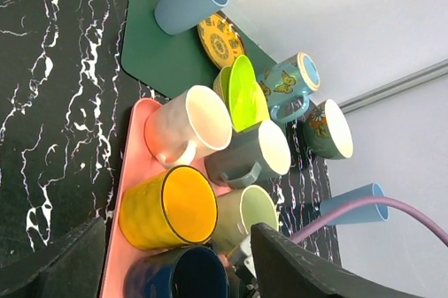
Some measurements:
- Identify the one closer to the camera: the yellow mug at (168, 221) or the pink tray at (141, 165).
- The yellow mug
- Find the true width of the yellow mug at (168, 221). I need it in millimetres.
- 79 millimetres
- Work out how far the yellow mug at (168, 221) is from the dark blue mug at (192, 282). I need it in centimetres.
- 10.2 centimetres
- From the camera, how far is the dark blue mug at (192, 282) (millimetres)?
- 405 millimetres
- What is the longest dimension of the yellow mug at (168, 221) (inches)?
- 4.4 inches
